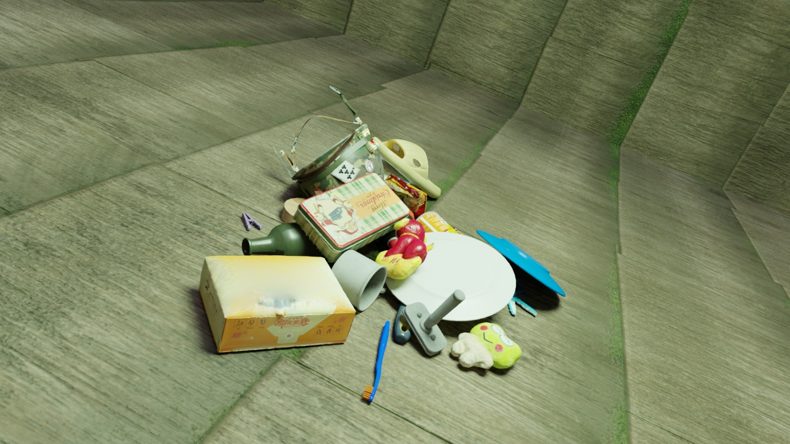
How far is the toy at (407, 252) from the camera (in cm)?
100.6
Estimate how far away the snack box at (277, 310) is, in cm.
84.1
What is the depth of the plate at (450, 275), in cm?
102.8
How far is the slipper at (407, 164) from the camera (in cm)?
137.3
